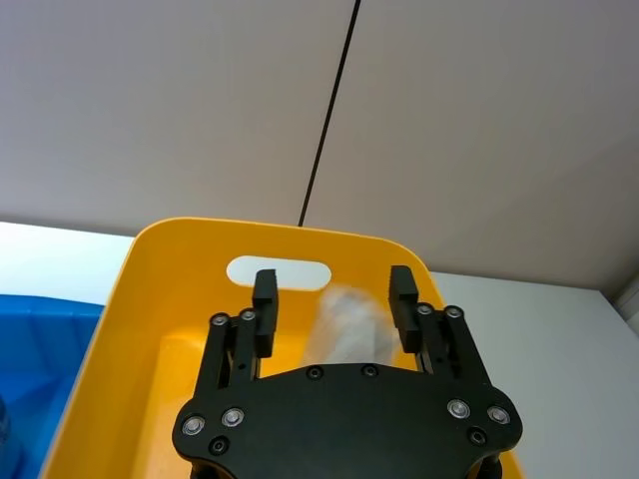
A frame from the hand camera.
* **larger camera distance the large yellow basket seen at [150, 299] or the spot at pixel [89, 86]:** The spot at pixel [89, 86].
* **larger camera distance the spot at pixel [596, 346] or the spot at pixel [399, 111]:** The spot at pixel [596, 346].
* **larger camera distance the spot at pixel [491, 337] or the spot at pixel [563, 29]:** The spot at pixel [491, 337].
* **larger camera distance the spot at pixel [444, 280] or the spot at pixel [291, 168]:** The spot at pixel [444, 280].
* **true distance the spot at pixel [563, 29] to the large yellow basket seen at [150, 299]:** 38.7 cm.
* **Euclidean distance the spot at pixel [596, 346] to the spot at pixel [491, 337]:** 13.6 cm.
* **direct distance the spot at pixel [89, 86]–the spot at pixel [399, 111]:** 26.5 cm.
* **d(the spot at pixel [444, 280], the spot at pixel [291, 168]):** 22.4 cm.
